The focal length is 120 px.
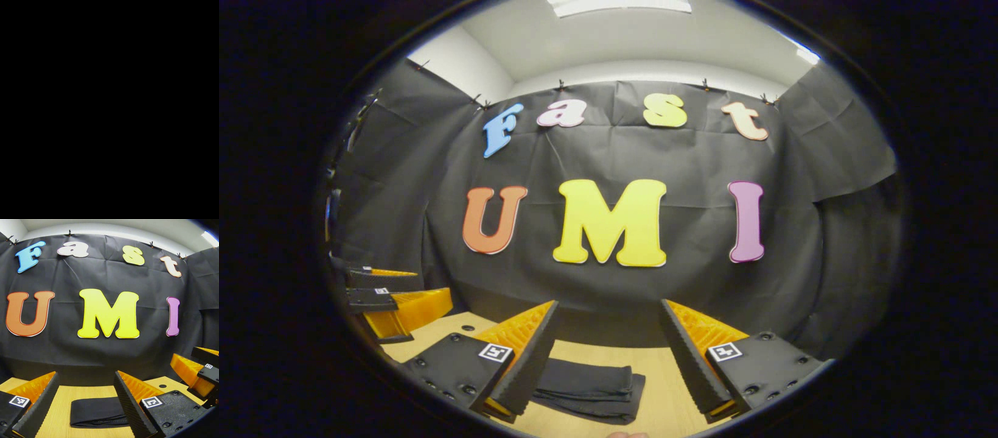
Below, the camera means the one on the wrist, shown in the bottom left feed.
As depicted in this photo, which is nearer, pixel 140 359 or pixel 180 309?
pixel 140 359

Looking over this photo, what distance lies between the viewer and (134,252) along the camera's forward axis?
0.701 metres

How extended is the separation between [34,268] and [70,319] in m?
0.469

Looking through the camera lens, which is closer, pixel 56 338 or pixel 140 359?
pixel 56 338

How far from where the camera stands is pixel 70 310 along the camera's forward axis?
515 mm

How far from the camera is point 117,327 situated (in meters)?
0.559

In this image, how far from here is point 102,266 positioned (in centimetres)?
60.7

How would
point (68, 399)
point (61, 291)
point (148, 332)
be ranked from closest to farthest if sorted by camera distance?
point (68, 399)
point (61, 291)
point (148, 332)

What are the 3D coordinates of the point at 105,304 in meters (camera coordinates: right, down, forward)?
(-0.016, -0.139, 0.562)

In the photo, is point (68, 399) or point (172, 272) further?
point (172, 272)

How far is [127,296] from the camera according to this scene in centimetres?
60.4

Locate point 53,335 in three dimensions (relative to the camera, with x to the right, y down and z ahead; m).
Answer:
(-0.257, 0.035, 0.471)

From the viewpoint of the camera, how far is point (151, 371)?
59.8 centimetres

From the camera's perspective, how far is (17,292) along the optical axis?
45.2 centimetres

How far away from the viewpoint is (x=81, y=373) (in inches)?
19.07

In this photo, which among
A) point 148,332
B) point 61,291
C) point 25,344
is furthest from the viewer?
point 148,332

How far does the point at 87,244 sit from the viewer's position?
1.996 feet

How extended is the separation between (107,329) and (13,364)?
21.17 inches

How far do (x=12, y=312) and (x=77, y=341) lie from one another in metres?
0.404

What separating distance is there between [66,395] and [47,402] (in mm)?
426

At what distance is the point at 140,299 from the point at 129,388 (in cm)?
60.3

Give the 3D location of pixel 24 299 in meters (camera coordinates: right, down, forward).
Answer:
(-0.446, -0.180, 0.458)

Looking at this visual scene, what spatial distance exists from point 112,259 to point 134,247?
1.051 ft
